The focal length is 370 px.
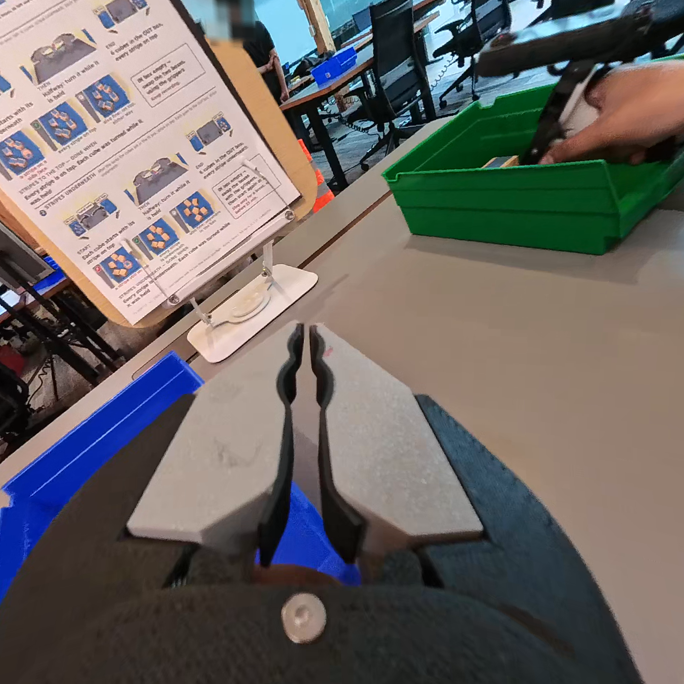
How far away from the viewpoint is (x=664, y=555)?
215 millimetres

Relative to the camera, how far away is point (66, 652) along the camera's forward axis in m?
0.041

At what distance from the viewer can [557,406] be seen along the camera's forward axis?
30.2 centimetres

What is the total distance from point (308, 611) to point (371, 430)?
41 mm

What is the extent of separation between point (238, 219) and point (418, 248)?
259 millimetres

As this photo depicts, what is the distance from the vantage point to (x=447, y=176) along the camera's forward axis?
18.22 inches

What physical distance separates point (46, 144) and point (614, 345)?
1.935 feet

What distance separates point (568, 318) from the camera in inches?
14.24

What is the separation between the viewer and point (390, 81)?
9.491 ft

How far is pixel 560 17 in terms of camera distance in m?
1.879

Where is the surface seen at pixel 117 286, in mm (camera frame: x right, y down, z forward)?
(-272, -66, 425)

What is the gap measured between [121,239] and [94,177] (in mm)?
71

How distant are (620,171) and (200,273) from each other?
1.566ft

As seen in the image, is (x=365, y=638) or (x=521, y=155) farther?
(x=521, y=155)

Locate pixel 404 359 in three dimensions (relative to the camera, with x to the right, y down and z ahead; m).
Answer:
(0.063, 0.020, 0.401)

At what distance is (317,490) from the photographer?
0.321 m

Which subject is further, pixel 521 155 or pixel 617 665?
pixel 521 155

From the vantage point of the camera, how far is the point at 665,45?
1869mm

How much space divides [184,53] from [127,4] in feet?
0.228

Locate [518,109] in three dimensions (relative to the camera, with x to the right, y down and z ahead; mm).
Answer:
(244, -327, 568)

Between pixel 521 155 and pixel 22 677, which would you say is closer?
pixel 22 677
